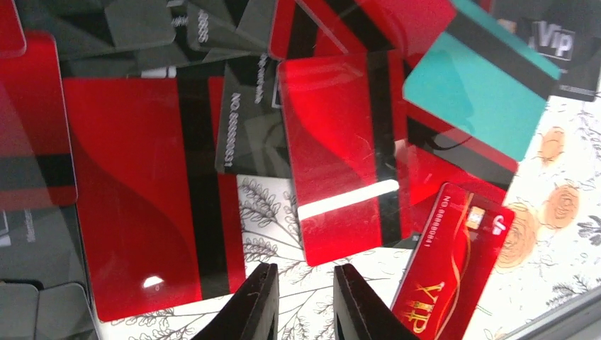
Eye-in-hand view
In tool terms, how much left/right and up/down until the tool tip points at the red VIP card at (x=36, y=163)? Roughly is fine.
I'd say 0.09 m to the left and 0.03 m up.

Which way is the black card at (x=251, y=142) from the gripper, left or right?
Easy: left.

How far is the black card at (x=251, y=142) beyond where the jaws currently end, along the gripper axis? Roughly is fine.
About 0.04 m.

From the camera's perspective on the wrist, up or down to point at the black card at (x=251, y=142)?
Nudge it up.

